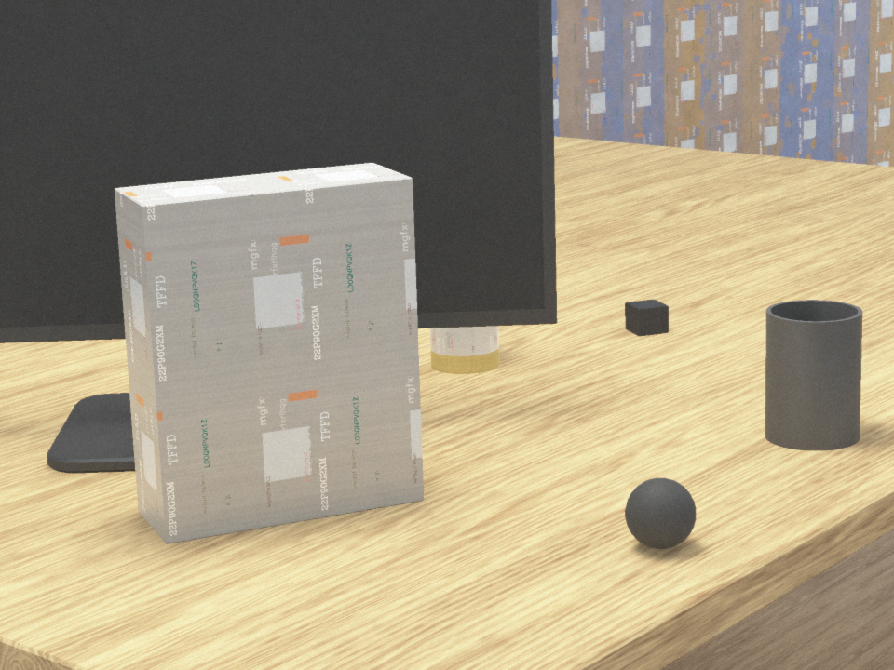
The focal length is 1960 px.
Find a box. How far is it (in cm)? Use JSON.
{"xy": [271, 347], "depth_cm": 121.3}
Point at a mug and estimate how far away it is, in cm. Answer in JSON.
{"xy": [813, 374], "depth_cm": 134.2}
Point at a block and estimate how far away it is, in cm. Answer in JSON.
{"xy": [646, 317], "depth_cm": 167.2}
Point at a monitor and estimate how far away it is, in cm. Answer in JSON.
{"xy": [261, 113], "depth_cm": 137.8}
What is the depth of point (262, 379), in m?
1.22
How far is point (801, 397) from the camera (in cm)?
134.9
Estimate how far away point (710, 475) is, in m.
1.31
